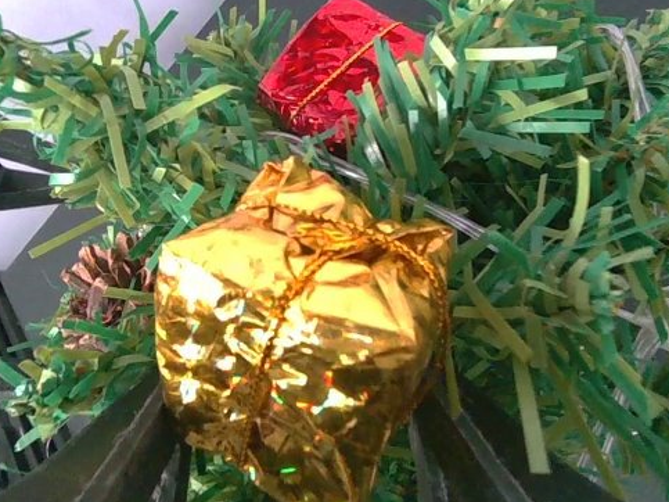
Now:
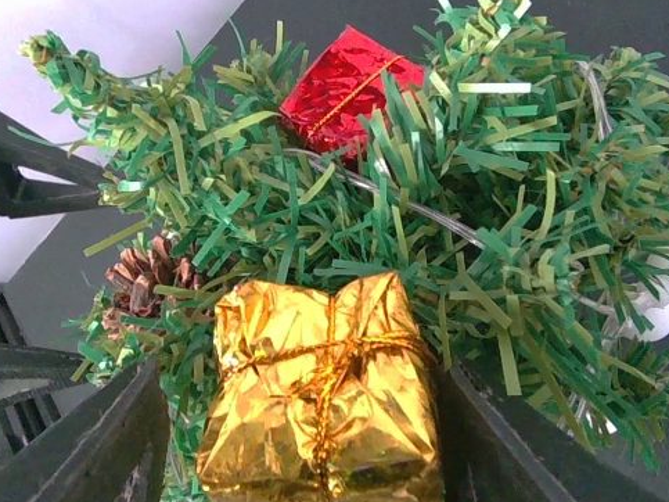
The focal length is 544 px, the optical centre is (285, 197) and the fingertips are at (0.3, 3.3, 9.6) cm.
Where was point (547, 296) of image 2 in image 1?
[579, 318]
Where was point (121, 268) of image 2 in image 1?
[79, 268]
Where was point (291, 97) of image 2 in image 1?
[272, 72]
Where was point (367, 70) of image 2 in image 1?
[360, 39]
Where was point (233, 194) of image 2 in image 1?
[190, 186]
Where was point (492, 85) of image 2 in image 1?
[507, 50]
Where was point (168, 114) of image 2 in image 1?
[102, 89]
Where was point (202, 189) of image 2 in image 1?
[154, 181]
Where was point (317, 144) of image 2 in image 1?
[301, 127]
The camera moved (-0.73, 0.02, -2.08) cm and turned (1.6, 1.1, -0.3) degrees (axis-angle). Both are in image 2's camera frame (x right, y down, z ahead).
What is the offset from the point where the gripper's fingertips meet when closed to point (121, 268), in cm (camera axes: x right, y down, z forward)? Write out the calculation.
In image 1: (79, 268)
Lens distortion: small
Without the rotation = (79, 268) rotated by (-1.6, -1.1, 0.3) degrees = (66, 283)
Disparity in x = 66 - 121 = -55 px
Pixels from centre = 66 - 285 = -219 px
Depth = (focal length · move right - pixels from centre · move ahead) / disparity = (544 · (-0.73) - (-219) · (-2.08)) / (-55) = (-397.12 - 455.52) / (-55) = -852.64 / (-55) = 15.5 cm
Right of the camera = (x - centre x) · depth / focal length = (121 - 285) · 15.5 / 544 = -4.7 cm
Down from the camera = (y - centre y) · depth / focal length = (268 - 197) · 15.5 / 544 = 2.0 cm
From the fingertips = (right, down, depth) - fingertips = (-4.7, 2.0, 15.5) - (0.3, 3.3, 9.6) = (-5.0, -1.3, 5.9) cm
Would the fingertips close on that exact spot? no
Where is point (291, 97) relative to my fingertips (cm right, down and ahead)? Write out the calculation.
In image 1: (272, 72)
Lens distortion: small
Without the rotation = (272, 72) rotated by (-1.6, -1.1, 0.3) degrees = (262, 88)
Disparity in x = 262 - 291 = -29 px
Pixels from centre = 262 - 285 = -23 px
Depth = (focal length · move right - pixels from centre · move ahead) / disparity = (544 · (-0.73) - (-23) · (-2.08)) / (-29) = (-397.12 - 47.84) / (-29) = -444.96 / (-29) = 15.3 cm
Right of the camera = (x - centre x) · depth / focal length = (291 - 285) · 15.3 / 544 = 0.2 cm
Down from the camera = (y - centre y) · depth / focal length = (97 - 197) · 15.3 / 544 = -2.8 cm
From the fingertips = (right, down, depth) - fingertips = (0.2, -2.8, 15.3) - (0.3, 3.3, 9.6) = (-0.1, -6.1, 5.7) cm
Would the fingertips close on that exact spot? no
